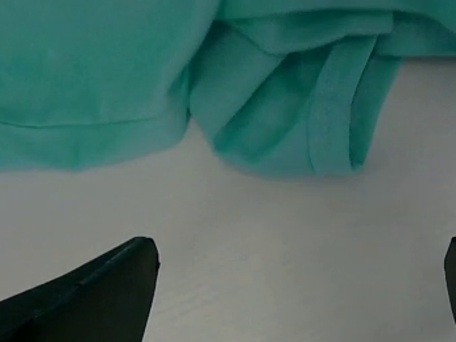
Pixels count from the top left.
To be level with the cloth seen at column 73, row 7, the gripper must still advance 9.0 cm.
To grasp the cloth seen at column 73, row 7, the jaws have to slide left.
